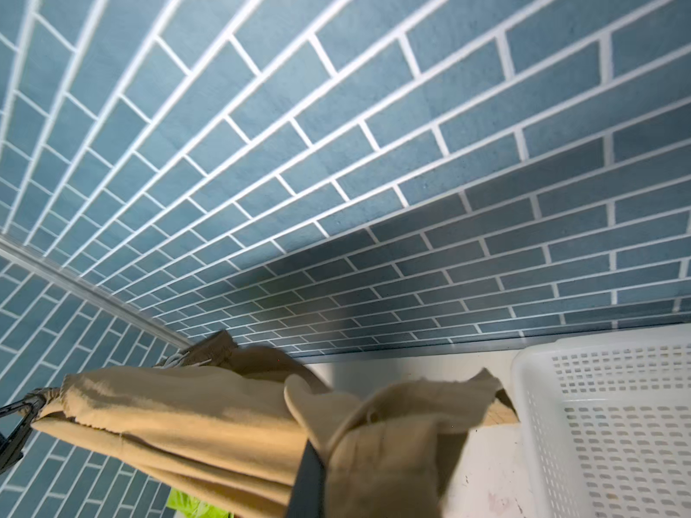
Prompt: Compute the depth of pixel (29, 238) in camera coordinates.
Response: approximately 0.602 meters

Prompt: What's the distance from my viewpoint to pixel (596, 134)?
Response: approximately 0.268 meters

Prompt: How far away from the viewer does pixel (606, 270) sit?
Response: approximately 0.379 meters

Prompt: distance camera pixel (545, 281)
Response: approximately 0.419 meters

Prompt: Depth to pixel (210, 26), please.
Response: approximately 0.254 meters

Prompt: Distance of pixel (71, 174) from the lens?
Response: approximately 0.425 meters

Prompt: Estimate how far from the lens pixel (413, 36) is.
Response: approximately 0.237 meters

